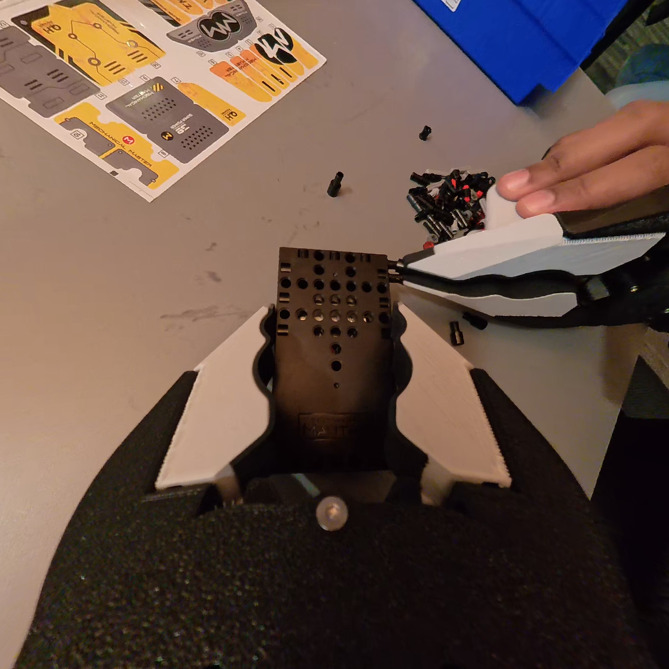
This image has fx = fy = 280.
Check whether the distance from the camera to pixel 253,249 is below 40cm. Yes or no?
yes

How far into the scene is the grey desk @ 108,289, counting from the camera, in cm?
13.2cm

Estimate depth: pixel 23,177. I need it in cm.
13.3cm

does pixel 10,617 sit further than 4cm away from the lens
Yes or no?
yes

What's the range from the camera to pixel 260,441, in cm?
6.9cm

